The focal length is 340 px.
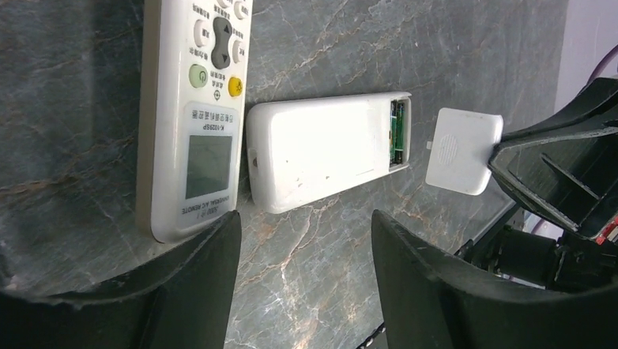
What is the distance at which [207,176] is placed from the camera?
0.130 metres

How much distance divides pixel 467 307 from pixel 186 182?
0.320 feet

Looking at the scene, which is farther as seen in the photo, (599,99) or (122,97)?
(599,99)

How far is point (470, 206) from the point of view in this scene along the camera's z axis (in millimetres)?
388

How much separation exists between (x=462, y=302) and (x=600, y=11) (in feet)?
2.321

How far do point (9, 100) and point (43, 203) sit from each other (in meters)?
0.035

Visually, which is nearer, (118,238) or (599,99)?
(118,238)

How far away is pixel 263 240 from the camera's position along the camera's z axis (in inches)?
7.35

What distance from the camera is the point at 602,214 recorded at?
203mm

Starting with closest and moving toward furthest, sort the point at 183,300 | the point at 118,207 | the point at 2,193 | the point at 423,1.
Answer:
1. the point at 183,300
2. the point at 2,193
3. the point at 118,207
4. the point at 423,1

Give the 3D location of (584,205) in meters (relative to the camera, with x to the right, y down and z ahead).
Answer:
(0.171, 0.019, 0.209)

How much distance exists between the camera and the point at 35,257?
0.385 feet

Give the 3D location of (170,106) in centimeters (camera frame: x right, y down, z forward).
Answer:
(-4.6, -2.2, 11.3)

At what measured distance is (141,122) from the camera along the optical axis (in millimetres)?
115

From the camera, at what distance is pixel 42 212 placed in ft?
0.383

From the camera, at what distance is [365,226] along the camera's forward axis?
9.88 inches

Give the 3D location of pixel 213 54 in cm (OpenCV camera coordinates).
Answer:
(-3.5, -4.4, 12.4)

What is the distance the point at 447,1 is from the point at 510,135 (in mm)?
144

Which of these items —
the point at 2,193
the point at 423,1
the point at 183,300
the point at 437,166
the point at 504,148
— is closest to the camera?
the point at 183,300

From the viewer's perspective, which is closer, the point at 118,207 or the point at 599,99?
the point at 118,207

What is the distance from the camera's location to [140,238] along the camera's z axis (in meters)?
0.141

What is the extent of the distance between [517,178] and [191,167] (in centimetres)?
18.2

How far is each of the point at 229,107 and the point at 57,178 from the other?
65 millimetres
